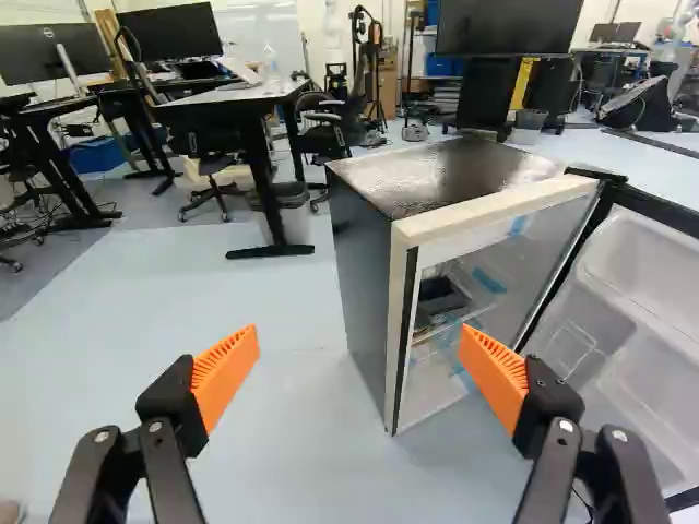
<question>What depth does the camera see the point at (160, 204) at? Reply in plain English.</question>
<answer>2.41 m.</answer>
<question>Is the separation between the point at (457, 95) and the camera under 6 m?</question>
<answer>Yes.</answer>
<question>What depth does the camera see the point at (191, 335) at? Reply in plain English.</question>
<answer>The point at (191, 335) sits about 1.22 m away.</answer>
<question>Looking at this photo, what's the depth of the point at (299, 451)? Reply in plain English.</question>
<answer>The point at (299, 451) sits about 0.84 m away.</answer>
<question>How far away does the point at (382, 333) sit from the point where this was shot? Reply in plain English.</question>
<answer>Depth: 0.60 m.</answer>
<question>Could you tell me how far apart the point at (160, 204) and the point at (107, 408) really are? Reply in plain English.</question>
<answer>~2.05 m</answer>
